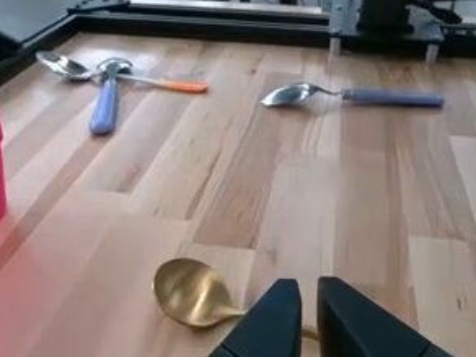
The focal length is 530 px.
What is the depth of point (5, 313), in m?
0.254
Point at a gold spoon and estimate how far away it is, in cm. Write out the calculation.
Position in the image: (193, 297)
Endpoints: (167, 314), (221, 277)
Span in pixels = sqrt((221 - 167)**2 + (314 - 277)**2) = 65 px
Real span ~ 3.2 cm
Distance from the camera = focal length * real span / span in pixels = 530 * 3.2 / 65 = 26.1 cm
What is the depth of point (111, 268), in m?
0.283
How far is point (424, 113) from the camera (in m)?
0.459
